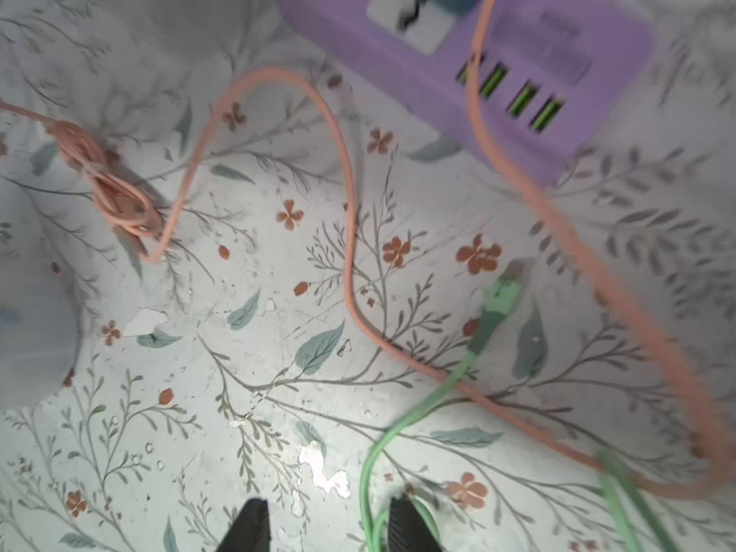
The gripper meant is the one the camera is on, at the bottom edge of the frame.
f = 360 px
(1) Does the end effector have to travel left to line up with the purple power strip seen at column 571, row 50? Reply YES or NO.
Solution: NO
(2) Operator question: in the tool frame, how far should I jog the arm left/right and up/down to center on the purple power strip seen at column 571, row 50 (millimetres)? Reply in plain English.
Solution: The sideways and vertical offset from the gripper's axis to the purple power strip seen at column 571, row 50 is 81 mm to the right and 108 mm up.
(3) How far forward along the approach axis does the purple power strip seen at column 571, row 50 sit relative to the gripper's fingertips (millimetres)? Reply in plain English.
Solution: To be level with the purple power strip seen at column 571, row 50, the gripper must still advance 84 mm.
